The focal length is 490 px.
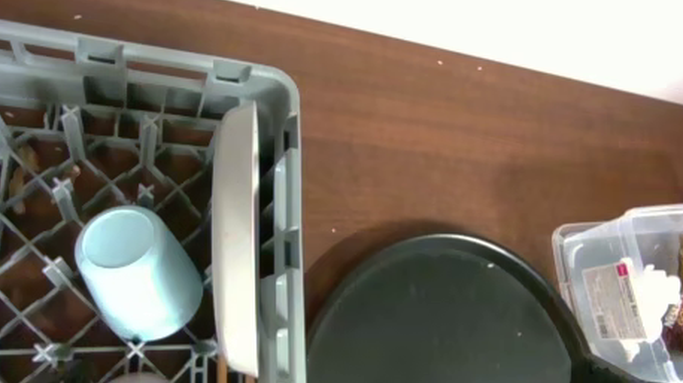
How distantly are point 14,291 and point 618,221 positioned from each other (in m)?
0.570

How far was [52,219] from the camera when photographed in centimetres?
38.4

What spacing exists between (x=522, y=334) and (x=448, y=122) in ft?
0.858

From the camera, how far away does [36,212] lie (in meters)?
0.381

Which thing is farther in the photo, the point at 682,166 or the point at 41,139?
the point at 682,166

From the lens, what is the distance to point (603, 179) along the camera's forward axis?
67.7 centimetres

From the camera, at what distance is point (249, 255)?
26.5 cm

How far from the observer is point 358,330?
1.514 feet

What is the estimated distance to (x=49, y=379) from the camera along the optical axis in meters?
0.081

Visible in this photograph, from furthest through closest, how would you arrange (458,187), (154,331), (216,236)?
1. (458,187)
2. (154,331)
3. (216,236)

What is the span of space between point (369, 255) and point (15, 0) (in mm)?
408

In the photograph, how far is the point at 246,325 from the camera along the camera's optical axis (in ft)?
0.879

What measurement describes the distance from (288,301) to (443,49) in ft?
1.393

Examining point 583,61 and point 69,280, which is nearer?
point 69,280

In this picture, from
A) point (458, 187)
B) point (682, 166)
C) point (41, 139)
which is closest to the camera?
point (41, 139)

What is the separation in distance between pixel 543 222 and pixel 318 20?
369 millimetres

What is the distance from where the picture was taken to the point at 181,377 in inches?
14.90

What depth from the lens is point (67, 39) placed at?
0.344 metres

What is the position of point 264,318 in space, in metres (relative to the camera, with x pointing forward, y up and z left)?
(0.388, -0.103, 0.062)

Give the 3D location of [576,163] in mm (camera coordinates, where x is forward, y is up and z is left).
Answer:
(667, 38, -321)

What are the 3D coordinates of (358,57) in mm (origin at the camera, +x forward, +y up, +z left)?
(579, 158, -20)

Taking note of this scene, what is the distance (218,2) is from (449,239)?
1.170ft

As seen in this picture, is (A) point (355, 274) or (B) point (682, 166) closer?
(A) point (355, 274)
